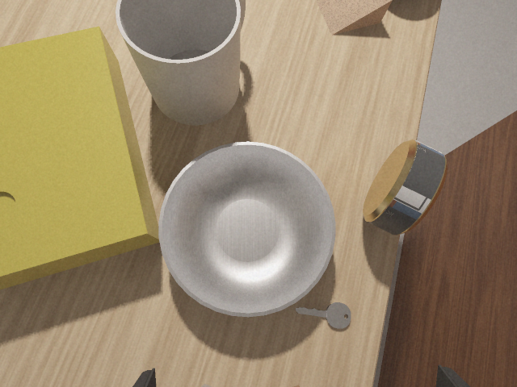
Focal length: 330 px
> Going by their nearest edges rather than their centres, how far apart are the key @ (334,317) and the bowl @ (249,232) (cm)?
2.7
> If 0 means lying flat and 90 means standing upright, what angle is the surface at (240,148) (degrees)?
68
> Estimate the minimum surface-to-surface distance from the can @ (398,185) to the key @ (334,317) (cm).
7.9
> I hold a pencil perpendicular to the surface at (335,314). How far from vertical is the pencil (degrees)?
0
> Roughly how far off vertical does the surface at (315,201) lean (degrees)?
33
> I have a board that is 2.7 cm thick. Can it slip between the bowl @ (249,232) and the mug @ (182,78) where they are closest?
yes
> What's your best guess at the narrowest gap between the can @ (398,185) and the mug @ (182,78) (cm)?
16.9
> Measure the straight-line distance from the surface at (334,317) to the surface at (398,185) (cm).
13.7
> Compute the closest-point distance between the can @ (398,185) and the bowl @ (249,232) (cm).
3.1
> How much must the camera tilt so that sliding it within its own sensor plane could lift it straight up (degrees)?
75
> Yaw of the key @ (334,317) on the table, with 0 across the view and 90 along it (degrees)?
1
